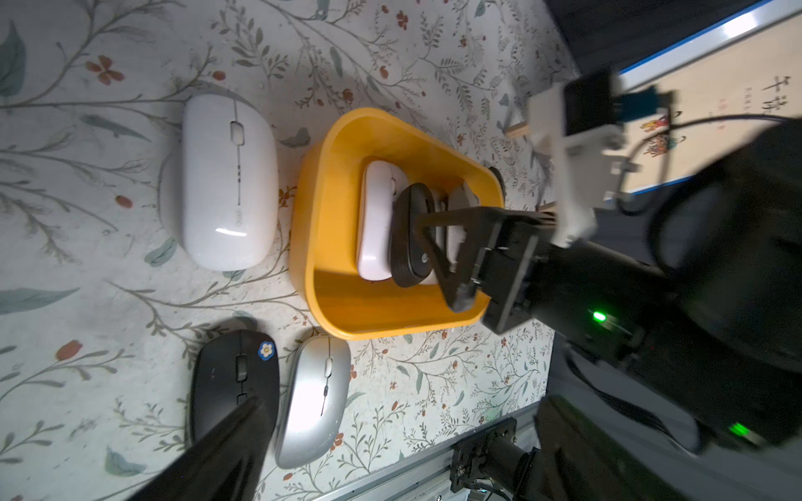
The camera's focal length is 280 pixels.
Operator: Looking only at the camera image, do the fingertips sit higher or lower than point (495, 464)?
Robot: Higher.
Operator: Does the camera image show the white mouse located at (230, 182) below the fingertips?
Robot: No.
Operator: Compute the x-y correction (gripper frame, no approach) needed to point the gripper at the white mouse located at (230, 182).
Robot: 10.7 centimeters left and 4.3 centimeters up.
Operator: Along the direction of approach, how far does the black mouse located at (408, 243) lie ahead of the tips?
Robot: 17.1 centimeters.
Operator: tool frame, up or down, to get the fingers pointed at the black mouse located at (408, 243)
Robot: Down.
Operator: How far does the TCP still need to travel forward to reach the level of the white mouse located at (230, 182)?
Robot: 11.5 centimeters.
